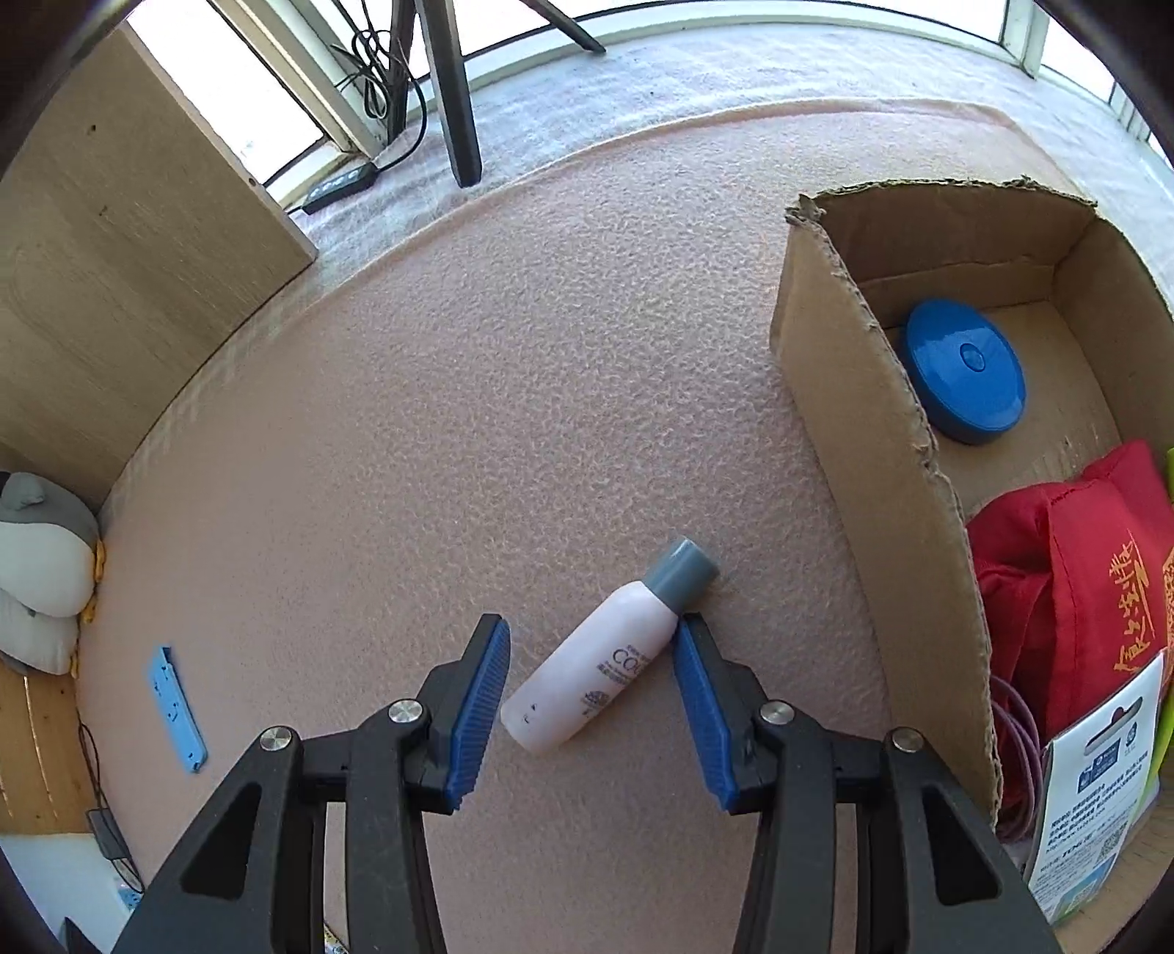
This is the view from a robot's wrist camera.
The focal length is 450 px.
Q1. I need to know which is nearer the camera, the white bottle or the cardboard box. Tell me briefly.
A1. The cardboard box, by the look of it.

Q2. Can you estimate how wide the white bottle actually is (m)? Tell me briefly.
A2. Roughly 0.020 m.

Q3. Please determine how far apart the cardboard box near (902,538) and the white bottle near (629,627) are. Answer in m. Tell me briefly.
A3. roughly 0.068 m

